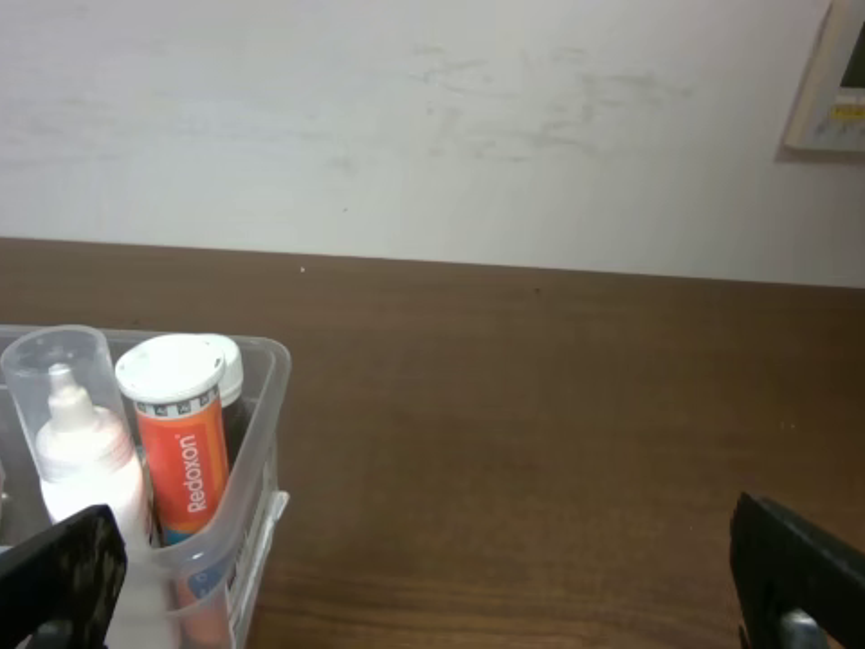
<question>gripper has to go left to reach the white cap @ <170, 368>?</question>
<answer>yes</answer>
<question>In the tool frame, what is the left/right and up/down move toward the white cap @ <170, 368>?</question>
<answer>The gripper should go 7.7 cm left and 2.2 cm down.</answer>
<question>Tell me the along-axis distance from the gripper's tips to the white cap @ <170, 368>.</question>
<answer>About 9.5 cm along the axis.</answer>
